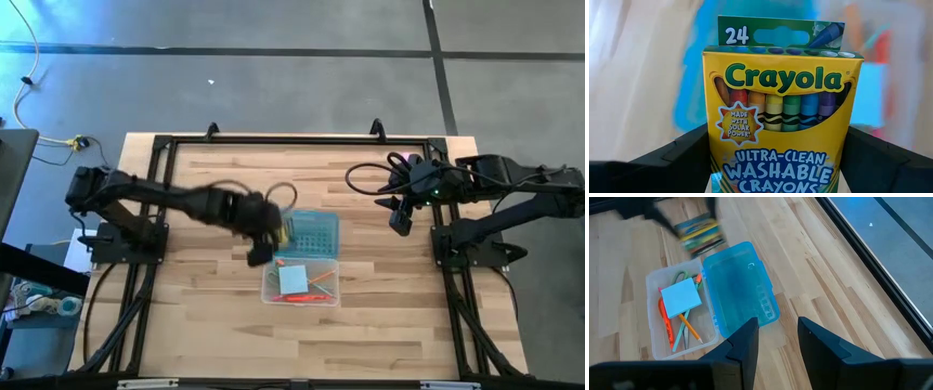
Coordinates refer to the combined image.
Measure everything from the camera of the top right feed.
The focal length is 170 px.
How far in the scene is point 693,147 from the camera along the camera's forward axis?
70 millimetres

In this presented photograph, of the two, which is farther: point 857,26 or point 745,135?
point 857,26

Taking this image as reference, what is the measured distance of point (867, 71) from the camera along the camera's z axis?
240mm

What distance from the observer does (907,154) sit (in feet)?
0.215

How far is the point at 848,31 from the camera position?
247 millimetres

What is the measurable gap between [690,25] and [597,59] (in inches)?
5.33

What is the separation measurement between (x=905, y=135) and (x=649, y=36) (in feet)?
1.238

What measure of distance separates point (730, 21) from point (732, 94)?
0.038m

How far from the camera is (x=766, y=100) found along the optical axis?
7.4 cm

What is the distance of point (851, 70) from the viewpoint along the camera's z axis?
0.071 meters

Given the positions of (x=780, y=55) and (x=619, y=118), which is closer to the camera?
(x=780, y=55)

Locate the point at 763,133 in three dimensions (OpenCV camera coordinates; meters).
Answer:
(0.000, 0.016, 0.078)

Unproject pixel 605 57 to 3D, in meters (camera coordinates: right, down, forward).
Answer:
(-0.217, -0.057, 0.238)

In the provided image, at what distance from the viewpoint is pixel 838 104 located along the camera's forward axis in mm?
75

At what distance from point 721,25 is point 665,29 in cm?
20.5

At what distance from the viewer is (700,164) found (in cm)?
7.7
